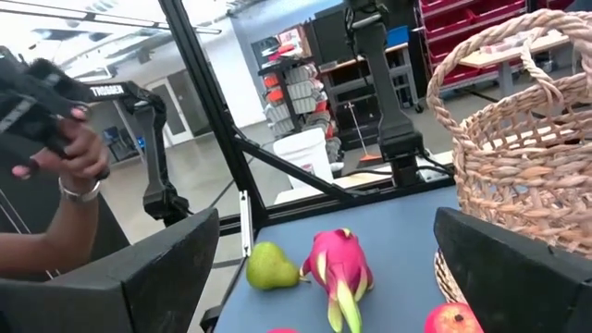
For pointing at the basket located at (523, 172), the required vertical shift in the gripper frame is down.
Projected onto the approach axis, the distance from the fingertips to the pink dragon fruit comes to 0.240 metres.
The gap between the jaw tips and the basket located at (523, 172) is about 0.220 metres.
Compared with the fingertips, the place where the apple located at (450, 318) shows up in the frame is lower.
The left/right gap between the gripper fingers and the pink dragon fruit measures 0.042 metres right.
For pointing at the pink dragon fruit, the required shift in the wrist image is down.
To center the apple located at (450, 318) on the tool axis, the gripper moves 0.139 metres right and 0.183 metres down.
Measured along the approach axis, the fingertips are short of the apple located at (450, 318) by 0.124 metres.
